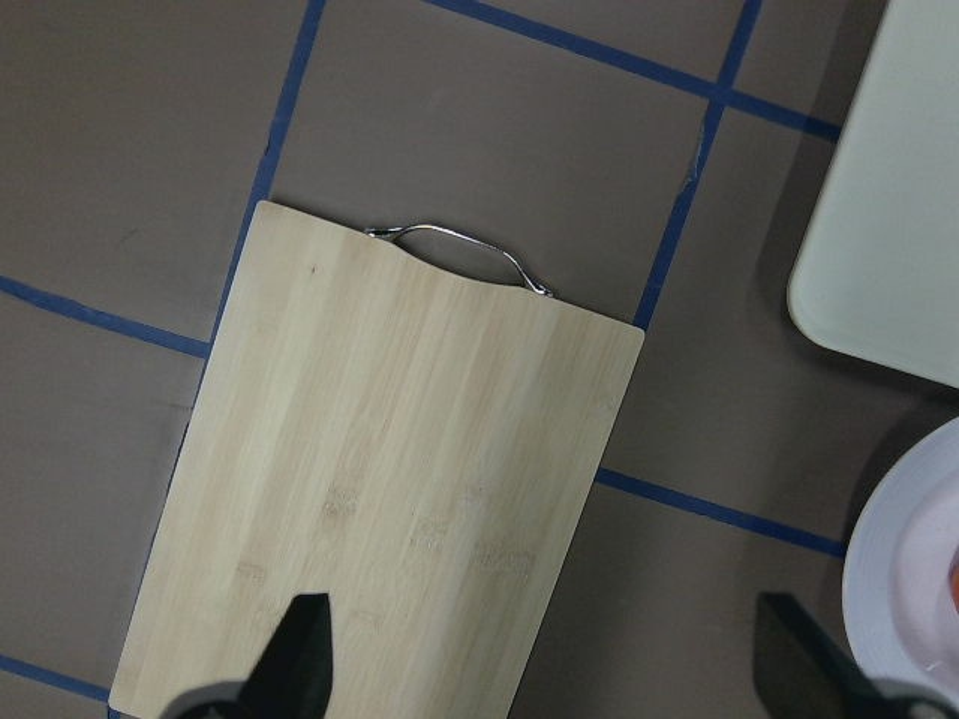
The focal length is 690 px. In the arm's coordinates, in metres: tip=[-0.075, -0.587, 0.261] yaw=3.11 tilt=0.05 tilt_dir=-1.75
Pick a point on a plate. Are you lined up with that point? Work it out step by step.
Plate: at (901, 614)
Spot straight below the gripper: (505, 430)
Offset right in the image ~ 0.238 m
Offset up in the image ~ -0.118 m
Image right, in the arm's axes = (cos(yaw), sin(yaw)) = (cos(3.11), sin(3.11)) = (-1.000, 0.032)
Image up, in the arm's axes = (-sin(yaw), cos(yaw)) = (-0.032, -1.000)
Move = offset right * image right + offset up * image up = 0.238 * (-1.000, 0.032) + (-0.118) * (-0.032, -1.000) = (-0.234, 0.126) m
New position = tip + move = (-0.075, -0.587) + (-0.234, 0.126) = (-0.309, -0.461) m
Distance to move = sqrt((-0.234)**2 + 0.126**2) = 0.266 m
Lined up (within 0.02 m)? 0.266 >= 0.02, so no
